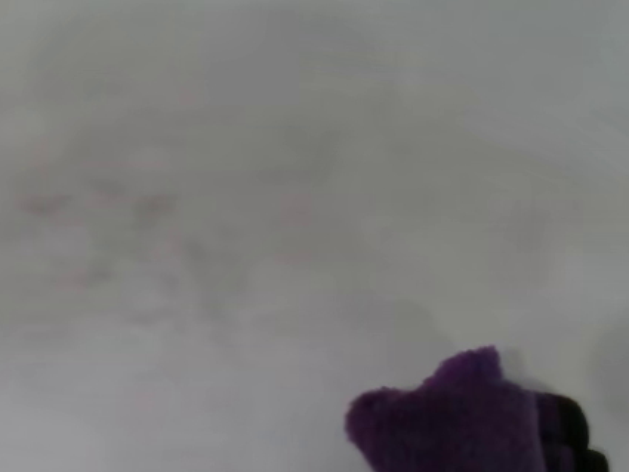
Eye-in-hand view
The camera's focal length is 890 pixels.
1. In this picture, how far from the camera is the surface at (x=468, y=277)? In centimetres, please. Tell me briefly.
The camera is 26.5 cm from the surface at (x=468, y=277).
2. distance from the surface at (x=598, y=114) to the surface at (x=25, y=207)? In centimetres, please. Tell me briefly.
Roughly 17.8 cm in a straight line.
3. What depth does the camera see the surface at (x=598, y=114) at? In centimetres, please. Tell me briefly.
It's about 28.2 cm away.
